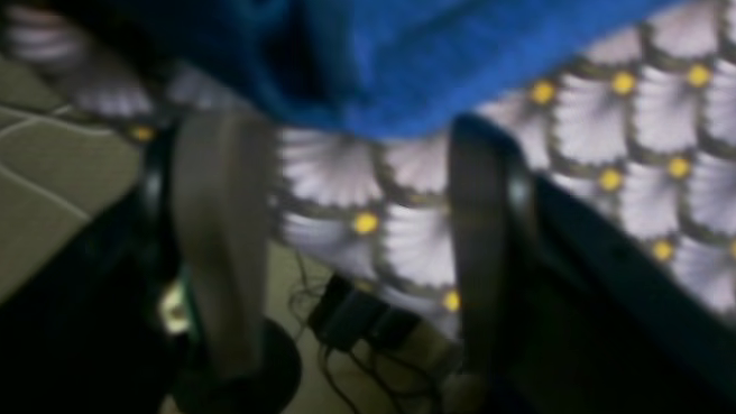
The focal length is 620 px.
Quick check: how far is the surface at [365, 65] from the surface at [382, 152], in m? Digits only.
0.032
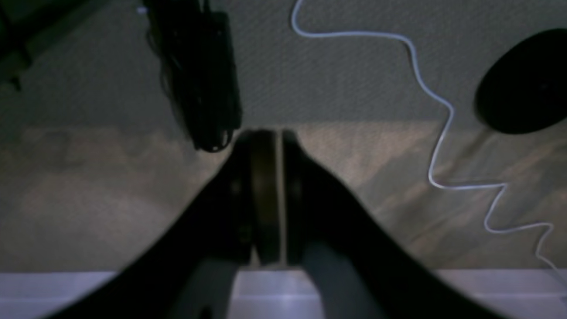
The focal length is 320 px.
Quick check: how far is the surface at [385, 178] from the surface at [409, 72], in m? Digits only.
0.286
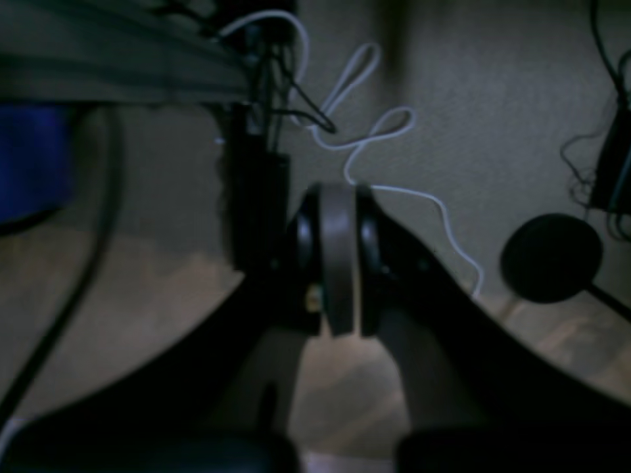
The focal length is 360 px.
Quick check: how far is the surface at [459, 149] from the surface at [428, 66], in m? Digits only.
0.110
